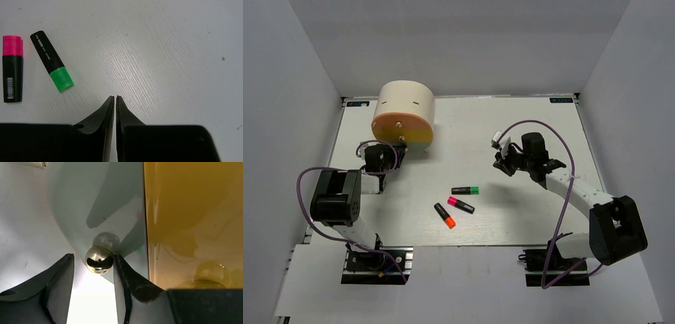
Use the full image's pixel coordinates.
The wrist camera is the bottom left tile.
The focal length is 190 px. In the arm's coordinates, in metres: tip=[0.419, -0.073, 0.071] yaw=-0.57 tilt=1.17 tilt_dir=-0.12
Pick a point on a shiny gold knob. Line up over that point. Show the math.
Shiny gold knob: at (98, 259)
Going straight down, the gripper lands at: (93, 258)
Gap right in the picture ≈ -0.007 m, after correcting for the viewing angle (in raw pixels, the point is right of the landing spot)
Gap up in the picture ≈ 0.005 m
Picture right, in the arm's axes = (cos(yaw), sin(yaw)) = (cos(-0.57), sin(-0.57)) = (0.842, -0.540)
Picture up, in the arm's axes = (-sin(yaw), cos(yaw)) = (0.540, 0.842)
Move = gap right × picture right + gap up × picture up = -0.007 × (0.842, -0.540) + 0.005 × (0.540, 0.842) = (-0.003, 0.008) m
Goal = tip + move = (0.419, -0.073) + (-0.003, 0.008) = (0.416, -0.065) m
Length of the move = √((-0.003)² + 0.008²) = 0.009 m
Already lined up (within 0.02 m)? 0.009 < 0.02, so yes
